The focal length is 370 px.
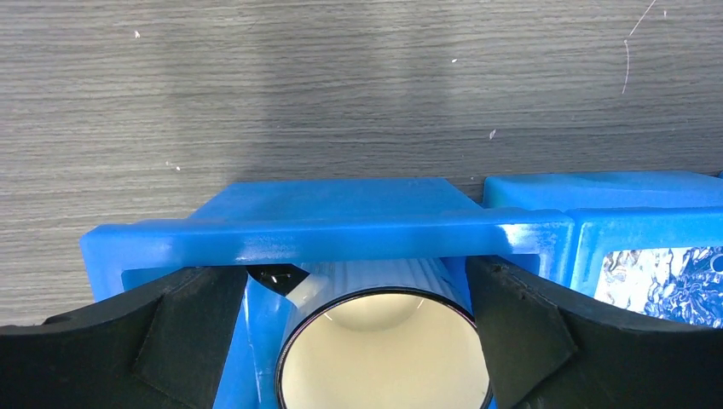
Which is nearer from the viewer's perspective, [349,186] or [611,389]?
[611,389]

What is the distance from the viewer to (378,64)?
0.661 feet

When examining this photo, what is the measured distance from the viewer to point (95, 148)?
0.207 meters

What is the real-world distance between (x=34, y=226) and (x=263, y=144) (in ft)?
0.487

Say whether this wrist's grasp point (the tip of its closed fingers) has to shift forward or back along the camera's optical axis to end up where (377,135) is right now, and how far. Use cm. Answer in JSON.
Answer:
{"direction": "forward", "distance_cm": 6.4}

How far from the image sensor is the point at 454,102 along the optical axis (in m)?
0.210

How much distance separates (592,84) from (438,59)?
0.092 meters

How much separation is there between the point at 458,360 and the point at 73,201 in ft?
0.757

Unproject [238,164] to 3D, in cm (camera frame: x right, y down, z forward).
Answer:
(-7.2, -2.5, 21.4)

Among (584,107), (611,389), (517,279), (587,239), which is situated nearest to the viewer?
(611,389)

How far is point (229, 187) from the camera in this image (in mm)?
212

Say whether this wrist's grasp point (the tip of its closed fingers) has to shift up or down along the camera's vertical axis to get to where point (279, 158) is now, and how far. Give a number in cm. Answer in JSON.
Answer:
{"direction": "up", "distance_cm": 4.6}

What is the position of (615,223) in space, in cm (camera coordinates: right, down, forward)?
(8.7, 0.6, 12.4)

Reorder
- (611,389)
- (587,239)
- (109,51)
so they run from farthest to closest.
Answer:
(109,51) → (587,239) → (611,389)

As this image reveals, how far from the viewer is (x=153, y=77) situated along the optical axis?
19.7cm

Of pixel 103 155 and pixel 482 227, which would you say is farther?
pixel 103 155

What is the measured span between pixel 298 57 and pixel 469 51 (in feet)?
0.306

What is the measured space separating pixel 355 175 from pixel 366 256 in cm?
10.7

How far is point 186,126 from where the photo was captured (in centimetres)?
20.6

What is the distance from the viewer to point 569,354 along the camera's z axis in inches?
2.95

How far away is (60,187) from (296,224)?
183 millimetres

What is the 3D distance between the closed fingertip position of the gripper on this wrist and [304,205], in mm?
32

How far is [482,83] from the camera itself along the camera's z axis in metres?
0.207

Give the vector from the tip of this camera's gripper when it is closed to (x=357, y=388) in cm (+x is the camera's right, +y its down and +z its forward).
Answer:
(0.1, 6.3, 1.4)

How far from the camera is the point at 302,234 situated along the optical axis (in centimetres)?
11.6

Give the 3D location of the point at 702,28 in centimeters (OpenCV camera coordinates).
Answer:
(19.0, -9.9, 20.4)

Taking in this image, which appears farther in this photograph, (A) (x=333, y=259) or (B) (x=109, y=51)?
(B) (x=109, y=51)
